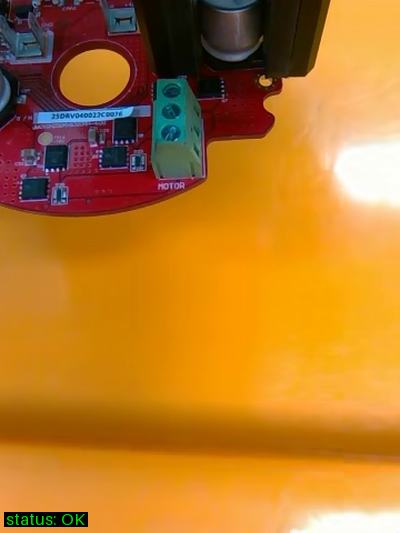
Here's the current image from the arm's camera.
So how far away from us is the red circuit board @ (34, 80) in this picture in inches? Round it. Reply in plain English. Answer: About 5 inches from the camera.
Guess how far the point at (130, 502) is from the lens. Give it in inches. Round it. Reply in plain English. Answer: Roughly 5 inches from the viewpoint.
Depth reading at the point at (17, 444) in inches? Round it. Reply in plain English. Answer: It's about 5 inches away.
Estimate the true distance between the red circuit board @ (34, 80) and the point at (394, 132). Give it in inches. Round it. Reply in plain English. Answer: It's about 5 inches.
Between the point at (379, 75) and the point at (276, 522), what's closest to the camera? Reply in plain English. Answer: That would be the point at (276, 522).
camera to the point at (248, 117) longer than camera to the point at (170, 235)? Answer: no
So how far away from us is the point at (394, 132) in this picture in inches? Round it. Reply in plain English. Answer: The point at (394, 132) sits about 7 inches away.
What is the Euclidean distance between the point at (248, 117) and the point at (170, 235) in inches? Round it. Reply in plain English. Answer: Best guess: 2 inches.
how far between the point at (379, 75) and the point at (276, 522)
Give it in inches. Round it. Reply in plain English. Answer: Estimated: 7 inches.
